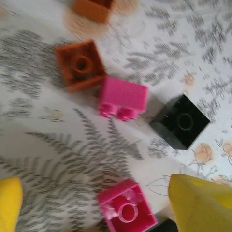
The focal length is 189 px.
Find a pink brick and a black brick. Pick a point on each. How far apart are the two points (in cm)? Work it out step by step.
Pink brick: pixel (126, 208), depth ≈ 13.4 cm
Black brick: pixel (180, 121), depth ≈ 14.6 cm
Difference across the image ≈ 7.6 cm
Depth difference = 14.6 − 13.4 = 1.2 cm
Distance = √(difference across the image² + depth difference²) = √(7.6² + 1.2²) = 7.7 cm
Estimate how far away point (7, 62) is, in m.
0.155
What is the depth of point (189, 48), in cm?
18.3
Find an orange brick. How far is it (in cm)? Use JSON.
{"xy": [80, 65], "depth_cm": 14.6}
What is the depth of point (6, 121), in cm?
14.9
